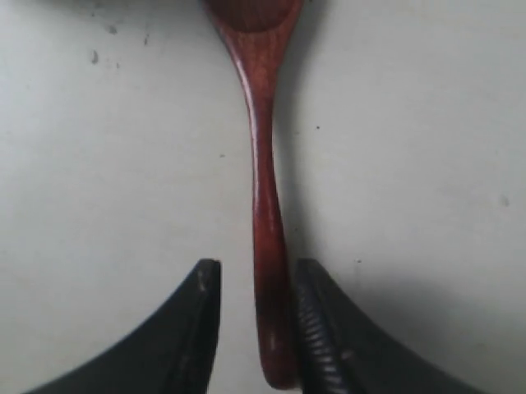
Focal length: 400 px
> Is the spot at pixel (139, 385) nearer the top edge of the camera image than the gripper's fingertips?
No.
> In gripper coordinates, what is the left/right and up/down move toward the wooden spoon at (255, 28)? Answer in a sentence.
Shift 1 mm to the left and 72 mm up.
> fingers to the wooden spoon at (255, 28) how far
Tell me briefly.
89 mm.
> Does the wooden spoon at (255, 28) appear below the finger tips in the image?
No.
